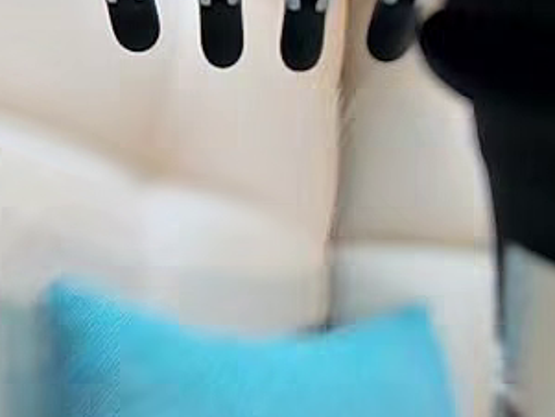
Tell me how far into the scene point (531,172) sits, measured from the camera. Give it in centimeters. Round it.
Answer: 6 cm
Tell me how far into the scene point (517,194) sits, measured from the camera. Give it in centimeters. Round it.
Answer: 7 cm
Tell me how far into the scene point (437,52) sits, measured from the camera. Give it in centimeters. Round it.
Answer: 7 cm
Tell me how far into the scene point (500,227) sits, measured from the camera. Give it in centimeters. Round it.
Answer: 7 cm
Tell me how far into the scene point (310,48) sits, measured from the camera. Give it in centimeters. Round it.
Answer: 18 cm
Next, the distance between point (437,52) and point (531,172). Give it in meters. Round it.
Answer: 0.02 m
